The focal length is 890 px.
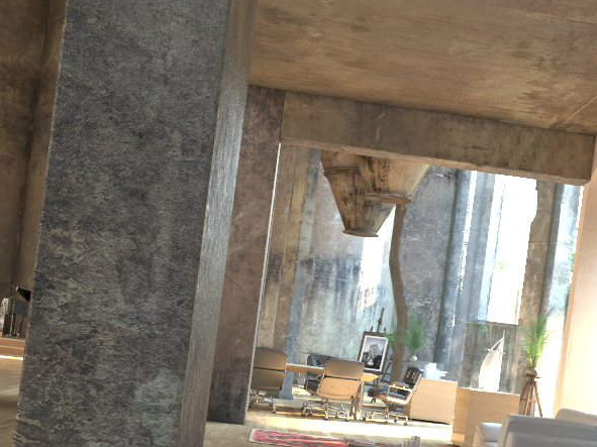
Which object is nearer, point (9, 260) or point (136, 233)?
point (136, 233)

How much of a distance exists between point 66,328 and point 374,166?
12606 mm

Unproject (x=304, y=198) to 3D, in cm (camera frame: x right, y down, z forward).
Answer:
(12, -44, 1649)

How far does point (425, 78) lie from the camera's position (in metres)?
9.38

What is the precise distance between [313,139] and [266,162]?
605 mm

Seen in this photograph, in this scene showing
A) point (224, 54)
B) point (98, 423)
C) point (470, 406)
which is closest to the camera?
point (98, 423)

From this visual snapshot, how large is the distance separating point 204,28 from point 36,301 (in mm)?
888

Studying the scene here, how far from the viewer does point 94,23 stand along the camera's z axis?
8.51 feet

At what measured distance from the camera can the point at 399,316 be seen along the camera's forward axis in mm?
17541

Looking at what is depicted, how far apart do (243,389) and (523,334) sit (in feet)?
166

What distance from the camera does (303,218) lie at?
648 inches

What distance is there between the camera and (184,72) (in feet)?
8.48

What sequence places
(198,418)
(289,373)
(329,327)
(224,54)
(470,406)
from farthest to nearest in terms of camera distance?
(329,327) → (289,373) → (470,406) → (198,418) → (224,54)

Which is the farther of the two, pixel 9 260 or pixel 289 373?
pixel 9 260

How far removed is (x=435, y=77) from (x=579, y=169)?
2369mm

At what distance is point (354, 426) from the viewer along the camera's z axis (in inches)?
460

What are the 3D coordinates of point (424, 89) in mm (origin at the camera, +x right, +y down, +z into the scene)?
(1348, -1405, 9737)

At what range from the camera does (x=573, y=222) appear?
25.0 meters

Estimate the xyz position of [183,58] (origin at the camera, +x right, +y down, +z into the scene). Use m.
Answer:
(-0.32, -0.45, 2.59)

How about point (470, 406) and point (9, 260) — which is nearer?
point (470, 406)

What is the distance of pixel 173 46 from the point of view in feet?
8.50

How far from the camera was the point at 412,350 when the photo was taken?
1594 cm

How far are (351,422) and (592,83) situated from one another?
5842mm
